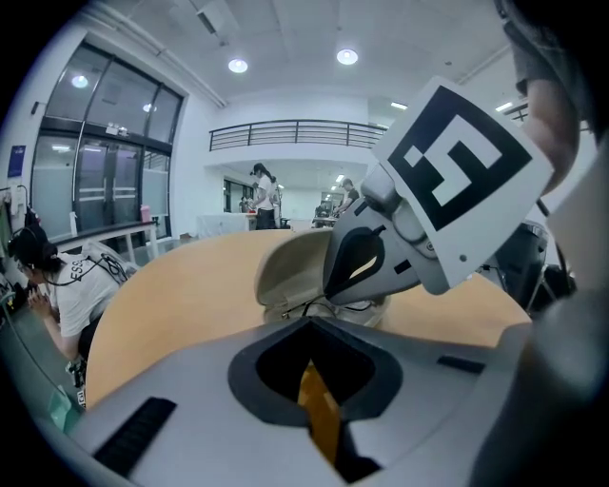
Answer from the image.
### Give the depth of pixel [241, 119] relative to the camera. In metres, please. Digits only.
3.28

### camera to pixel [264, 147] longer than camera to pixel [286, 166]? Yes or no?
No

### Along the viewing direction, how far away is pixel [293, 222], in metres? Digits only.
0.49

